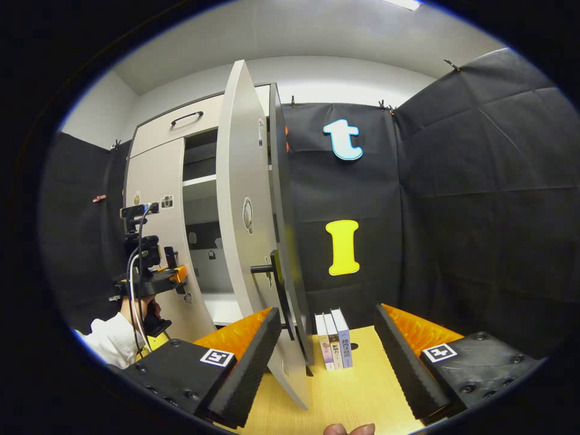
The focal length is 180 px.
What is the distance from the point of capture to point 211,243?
0.532m

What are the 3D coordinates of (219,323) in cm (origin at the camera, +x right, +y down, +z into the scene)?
(-17.8, 26.4, 32.2)

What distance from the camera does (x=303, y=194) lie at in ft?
1.763

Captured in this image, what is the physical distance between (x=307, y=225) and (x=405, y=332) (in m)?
0.477

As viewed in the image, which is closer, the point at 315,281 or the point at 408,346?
the point at 408,346

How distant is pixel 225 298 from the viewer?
47.0cm

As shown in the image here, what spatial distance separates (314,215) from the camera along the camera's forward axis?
53.9cm

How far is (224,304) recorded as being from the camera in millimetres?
428

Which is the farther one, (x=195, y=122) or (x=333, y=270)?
(x=333, y=270)

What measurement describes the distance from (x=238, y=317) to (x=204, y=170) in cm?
48.3

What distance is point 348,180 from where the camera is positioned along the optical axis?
1.743ft

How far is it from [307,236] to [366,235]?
0.612ft

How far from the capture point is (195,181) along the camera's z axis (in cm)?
30.3

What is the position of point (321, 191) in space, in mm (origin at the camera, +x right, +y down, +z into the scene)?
(92, -87, 534)

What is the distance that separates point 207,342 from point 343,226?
519 mm

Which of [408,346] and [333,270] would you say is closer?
[408,346]

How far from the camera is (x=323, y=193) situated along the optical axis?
534mm
